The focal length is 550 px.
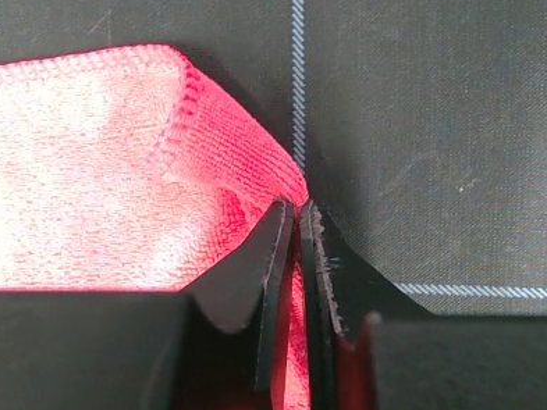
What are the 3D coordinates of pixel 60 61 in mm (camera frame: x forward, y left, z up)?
(158, 62, 42)

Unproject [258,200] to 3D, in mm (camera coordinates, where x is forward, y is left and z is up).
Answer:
(148, 4, 1)

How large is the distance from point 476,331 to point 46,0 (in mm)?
161

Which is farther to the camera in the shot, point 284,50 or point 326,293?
point 284,50

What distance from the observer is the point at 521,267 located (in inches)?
5.75

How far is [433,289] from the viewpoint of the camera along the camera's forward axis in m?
0.152

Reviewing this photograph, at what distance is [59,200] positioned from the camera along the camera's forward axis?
0.165 m

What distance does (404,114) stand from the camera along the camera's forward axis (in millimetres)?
143

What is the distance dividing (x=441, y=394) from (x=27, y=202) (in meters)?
0.159

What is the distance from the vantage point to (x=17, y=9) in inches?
6.26

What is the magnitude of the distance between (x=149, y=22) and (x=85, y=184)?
0.165 ft

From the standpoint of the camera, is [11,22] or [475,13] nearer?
[475,13]

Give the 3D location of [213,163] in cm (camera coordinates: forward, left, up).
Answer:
(14.6, 1.6, 1.1)

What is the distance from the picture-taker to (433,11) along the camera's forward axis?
136 millimetres

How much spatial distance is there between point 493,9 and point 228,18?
7.0cm

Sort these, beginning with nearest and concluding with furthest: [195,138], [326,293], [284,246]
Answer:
[326,293], [284,246], [195,138]

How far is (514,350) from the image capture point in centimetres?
3.3

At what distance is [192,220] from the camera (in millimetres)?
158

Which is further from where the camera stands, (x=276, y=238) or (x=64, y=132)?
(x=64, y=132)

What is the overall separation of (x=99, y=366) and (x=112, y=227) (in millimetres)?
135

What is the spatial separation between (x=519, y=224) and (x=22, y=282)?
0.146 metres

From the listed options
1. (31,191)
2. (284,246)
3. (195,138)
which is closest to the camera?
(284,246)

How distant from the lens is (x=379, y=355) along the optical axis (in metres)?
0.041
